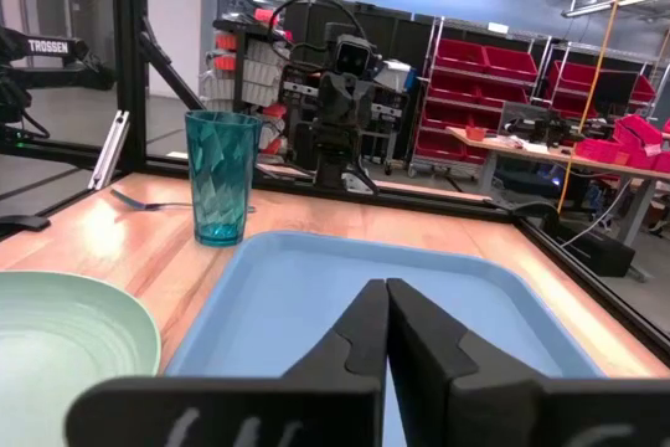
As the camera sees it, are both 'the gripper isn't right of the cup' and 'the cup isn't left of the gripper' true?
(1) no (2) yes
1

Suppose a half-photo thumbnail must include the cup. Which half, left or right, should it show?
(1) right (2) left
2

